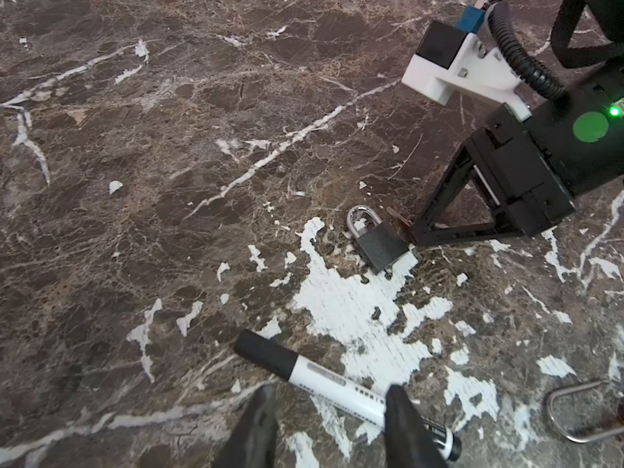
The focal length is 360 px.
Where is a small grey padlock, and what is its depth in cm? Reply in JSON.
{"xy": [382, 247], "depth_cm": 26.4}
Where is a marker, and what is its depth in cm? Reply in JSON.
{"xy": [343, 392], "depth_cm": 21.0}
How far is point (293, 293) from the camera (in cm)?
25.0
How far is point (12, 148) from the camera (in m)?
0.268
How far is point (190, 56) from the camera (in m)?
0.343
